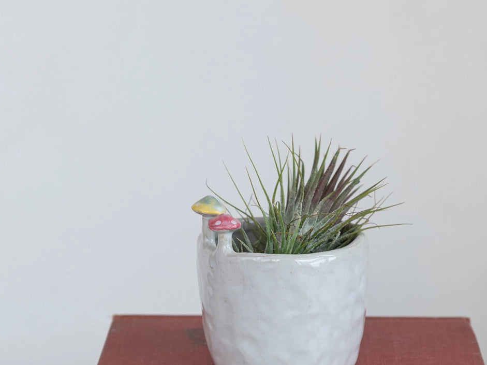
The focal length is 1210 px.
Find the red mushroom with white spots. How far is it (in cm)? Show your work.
Location: (224, 229)
Edge pixels: (222, 214), (226, 249)
Size in pixels = √((226 - 222)² + (249 - 214)²) = 35 px
Actual size ≈ 1.8 cm
Depth = focal length · actual size / size in pixels = 1210 · 1.8 / 35 = 62.2 cm
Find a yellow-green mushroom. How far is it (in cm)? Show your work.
Location: (206, 214)
Edge pixels: (208, 195), (209, 247)
Size in pixels = √((209 - 208)² + (247 - 195)²) = 52 px
Actual size ≈ 2.6 cm
Depth = focal length · actual size / size in pixels = 1210 · 2.6 / 52 = 60.5 cm
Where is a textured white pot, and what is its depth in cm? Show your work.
Location: (283, 312)
Edge pixels: (202, 305), (364, 320)
Size in pixels = √((364 - 202)² + (320 - 305)²) = 163 px
Actual size ≈ 8.1 cm
Depth = focal length · actual size / size in pixels = 1210 · 8.1 / 163 = 60.1 cm
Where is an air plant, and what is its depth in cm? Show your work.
Location: (305, 204)
Edge pixels: (234, 235), (383, 185)
Size in pixels = √((383 - 234)² + (235 - 185)²) = 157 px
Actual size ≈ 8.1 cm
Depth = focal length · actual size / size in pixels = 1210 · 8.1 / 157 = 62.4 cm
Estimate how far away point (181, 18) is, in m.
0.837
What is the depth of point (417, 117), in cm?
85.1
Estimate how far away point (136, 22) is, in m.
0.837
